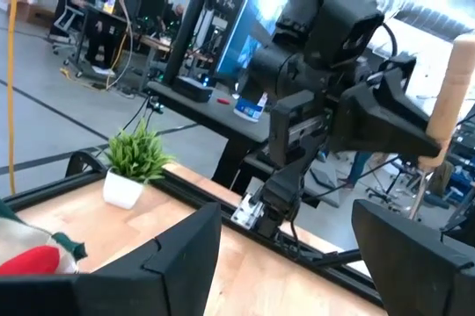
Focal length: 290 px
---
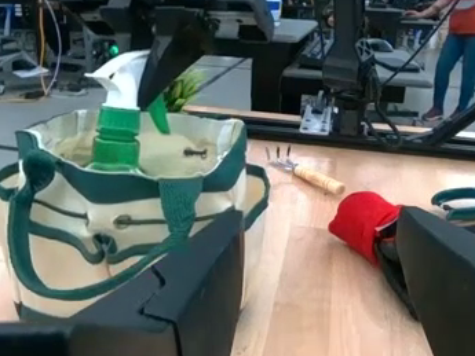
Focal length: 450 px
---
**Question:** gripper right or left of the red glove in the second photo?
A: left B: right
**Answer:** A

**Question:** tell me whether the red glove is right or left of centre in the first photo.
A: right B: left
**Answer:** B

